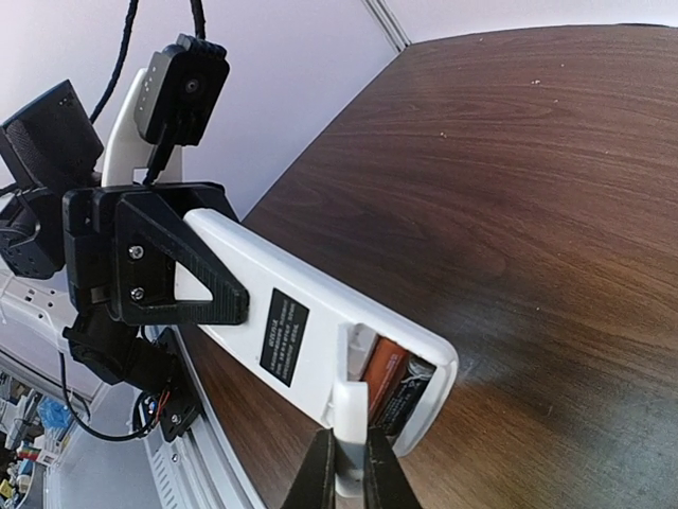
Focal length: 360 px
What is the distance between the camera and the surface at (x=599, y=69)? 31.1 centimetres.
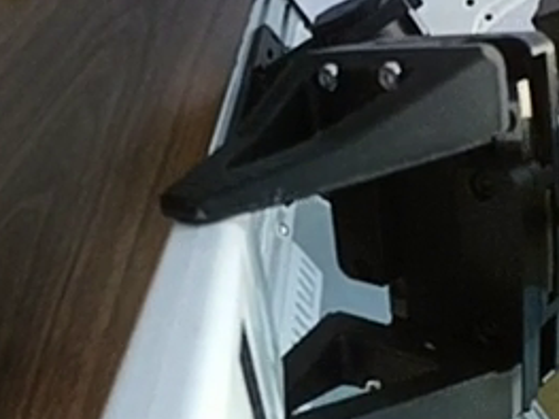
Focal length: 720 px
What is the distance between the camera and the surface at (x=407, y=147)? 15.1 centimetres.
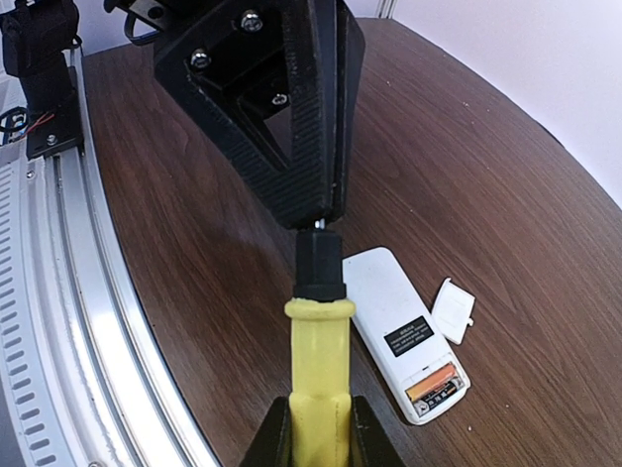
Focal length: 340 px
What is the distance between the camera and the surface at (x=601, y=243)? 36.1 centimetres.
